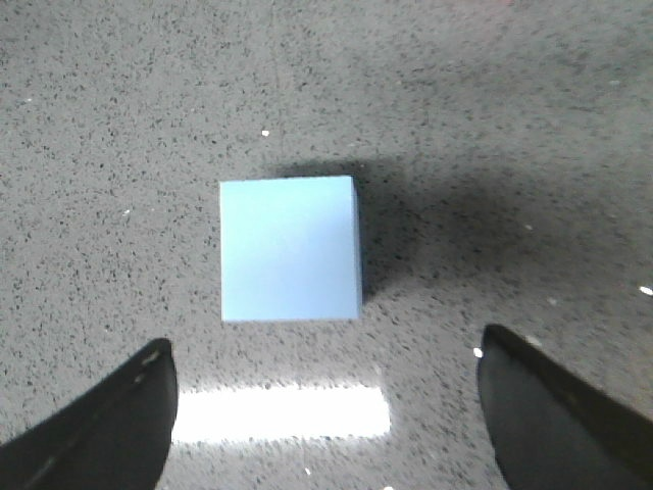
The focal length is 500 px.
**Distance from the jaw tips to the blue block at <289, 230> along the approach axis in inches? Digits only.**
4.3

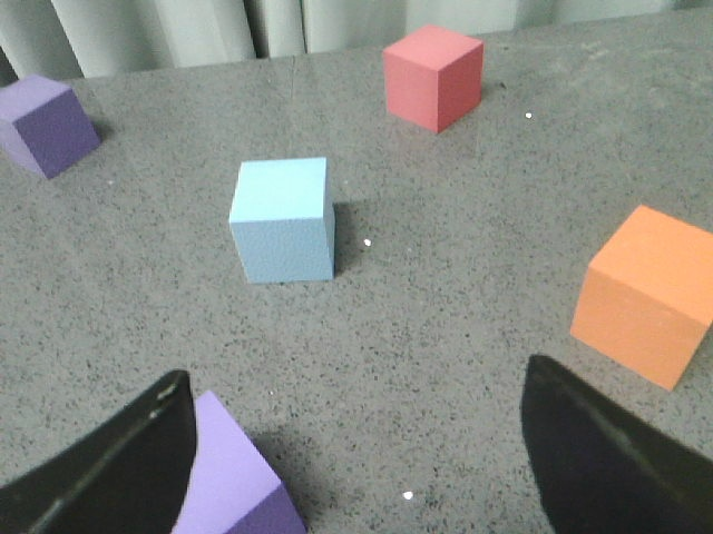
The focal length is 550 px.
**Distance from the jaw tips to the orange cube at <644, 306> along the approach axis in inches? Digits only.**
6.0

